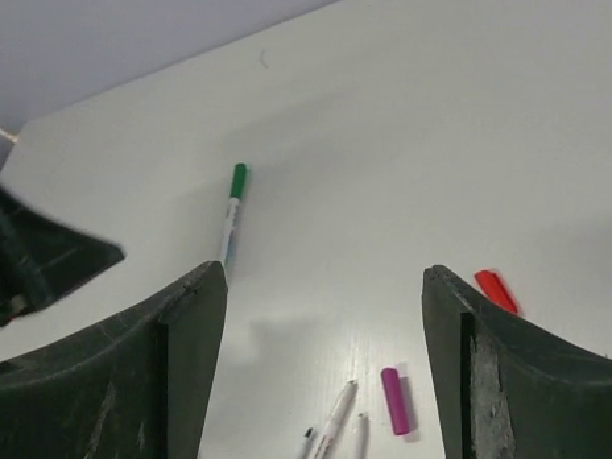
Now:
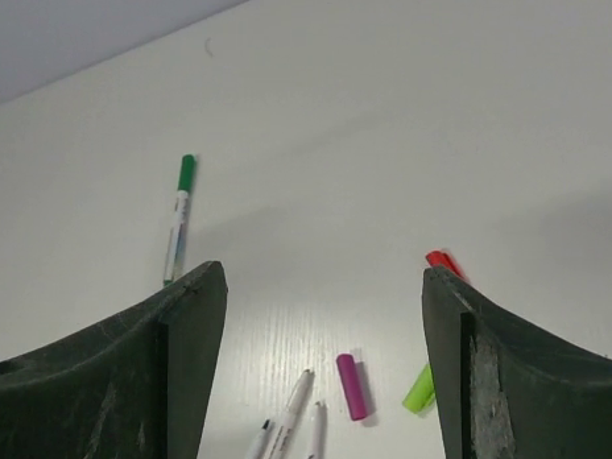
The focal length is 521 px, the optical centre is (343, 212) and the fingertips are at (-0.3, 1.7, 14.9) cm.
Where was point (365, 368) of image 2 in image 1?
[409, 383]
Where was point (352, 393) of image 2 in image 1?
[396, 407]
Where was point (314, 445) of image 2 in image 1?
[356, 456]
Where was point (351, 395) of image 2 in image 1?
[394, 409]
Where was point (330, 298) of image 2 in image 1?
[376, 312]
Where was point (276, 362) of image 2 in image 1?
[320, 372]
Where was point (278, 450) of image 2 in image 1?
out of view
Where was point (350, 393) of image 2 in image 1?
[393, 407]
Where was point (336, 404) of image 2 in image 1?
[379, 417]
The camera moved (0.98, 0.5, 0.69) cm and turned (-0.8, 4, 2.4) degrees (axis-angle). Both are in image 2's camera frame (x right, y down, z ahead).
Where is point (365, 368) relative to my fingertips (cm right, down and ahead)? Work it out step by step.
In image 1: (409, 383)
Lens distortion: small
Without the rotation = (409, 383) rotated by (0.8, -4, -2.4) degrees = (379, 372)
Parallax in x = 379 - 365 = 14 px
Pixels from centre = 379 - 343 = 36 px
Depth = (focal length * move right - pixels from centre * move ahead) / parallax = (521 * 0.98 - 36 * 0.69) / 14 = (510.58 - 24.84) / 14 = 485.74 / 14 = 34.7 cm
Right of the camera = (x - centre x) * depth / focal length = (365 - 343) * 34.7 / 521 = 1.5 cm
Down from the camera = (y - centre y) * depth / focal length = (368 - 212) * 34.7 / 521 = 10.4 cm
Offset = (right, down, depth) - fingertips = (1.5, 10.4, 34.7) - (-0.3, 1.7, 14.9) = (1.8, 8.7, 19.8) cm
If I closed now, would that point be between the fingertips? no
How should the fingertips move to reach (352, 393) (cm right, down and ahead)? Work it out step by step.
In image 1: (396, 407)
Lens distortion: small
Without the rotation = (396, 407) rotated by (0.8, -4, -2.4) degrees = (367, 396)
Parallax in x = 367 - 352 = 15 px
Pixels from centre = 367 - 343 = 24 px
Depth = (focal length * move right - pixels from centre * move ahead) / parallax = (521 * 0.98 - 24 * 0.69) / 15 = (510.58 - 16.56) / 15 = 494.02 / 15 = 32.9 cm
Right of the camera = (x - centre x) * depth / focal length = (352 - 343) * 32.9 / 521 = 0.6 cm
Down from the camera = (y - centre y) * depth / focal length = (393 - 212) * 32.9 / 521 = 11.4 cm
Offset = (right, down, depth) - fingertips = (0.6, 11.4, 32.9) - (-0.3, 1.7, 14.9) = (0.9, 9.7, 18.0) cm
If I closed now, would that point be between the fingertips? no
